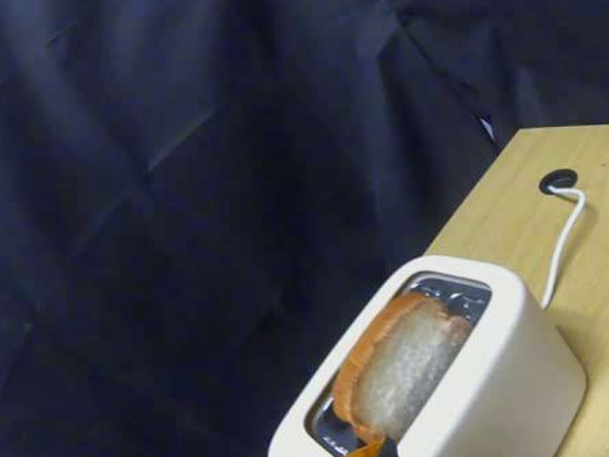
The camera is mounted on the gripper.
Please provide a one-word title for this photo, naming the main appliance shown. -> Toaster
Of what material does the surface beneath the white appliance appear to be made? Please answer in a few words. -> Light wood or wood-effect laminate
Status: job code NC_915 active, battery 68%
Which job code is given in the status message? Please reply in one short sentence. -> The job code is NC_915.
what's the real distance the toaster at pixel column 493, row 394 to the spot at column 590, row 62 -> Approximately 74.1 centimetres.
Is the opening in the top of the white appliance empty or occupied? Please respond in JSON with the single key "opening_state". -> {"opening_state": "occupied"}
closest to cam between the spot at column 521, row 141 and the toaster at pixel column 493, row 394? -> The toaster at pixel column 493, row 394.
